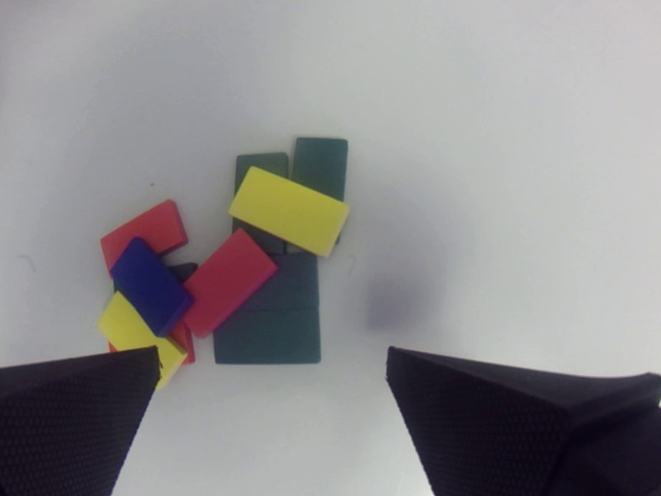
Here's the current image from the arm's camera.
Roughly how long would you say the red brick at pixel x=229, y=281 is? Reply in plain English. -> I'd put the red brick at pixel x=229, y=281 at 43 mm.
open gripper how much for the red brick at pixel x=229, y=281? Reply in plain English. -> Around 22 mm, I'd say.
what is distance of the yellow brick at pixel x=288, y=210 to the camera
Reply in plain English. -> 137 mm from the camera.
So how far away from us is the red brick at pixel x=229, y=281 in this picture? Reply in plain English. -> Estimated at 140 mm.
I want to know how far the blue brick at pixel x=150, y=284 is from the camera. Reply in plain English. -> 145 mm.
